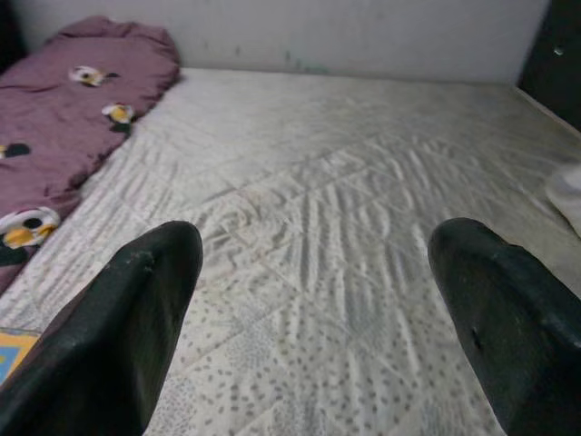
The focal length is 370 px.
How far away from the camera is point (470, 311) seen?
0.266ft

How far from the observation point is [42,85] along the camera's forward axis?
1.036m

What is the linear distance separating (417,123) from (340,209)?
0.485m

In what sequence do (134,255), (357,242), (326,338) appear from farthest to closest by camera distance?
(357,242) > (326,338) > (134,255)

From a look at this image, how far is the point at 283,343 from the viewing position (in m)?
0.466

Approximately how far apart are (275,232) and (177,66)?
83.3 centimetres

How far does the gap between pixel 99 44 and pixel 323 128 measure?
31.76 inches

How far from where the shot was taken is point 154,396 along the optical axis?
0.076m

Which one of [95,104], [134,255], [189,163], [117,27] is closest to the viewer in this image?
[134,255]

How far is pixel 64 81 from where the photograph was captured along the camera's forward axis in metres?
1.065

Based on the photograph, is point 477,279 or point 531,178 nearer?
point 477,279

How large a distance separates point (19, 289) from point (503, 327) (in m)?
0.622

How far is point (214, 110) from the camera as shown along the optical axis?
40.66 inches

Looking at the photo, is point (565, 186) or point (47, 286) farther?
point (565, 186)

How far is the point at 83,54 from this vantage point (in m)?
1.153

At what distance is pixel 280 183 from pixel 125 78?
0.683 metres

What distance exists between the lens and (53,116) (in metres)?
0.906

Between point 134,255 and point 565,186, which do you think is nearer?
point 134,255

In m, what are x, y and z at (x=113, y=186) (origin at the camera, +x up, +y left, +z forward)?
(0.063, 0.350, 0.726)

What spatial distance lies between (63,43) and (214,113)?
2.025 ft

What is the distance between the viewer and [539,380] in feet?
0.202

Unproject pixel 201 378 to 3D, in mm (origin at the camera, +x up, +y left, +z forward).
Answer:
(-184, 105, 427)

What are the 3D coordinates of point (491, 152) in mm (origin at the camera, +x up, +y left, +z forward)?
(165, -495, 914)
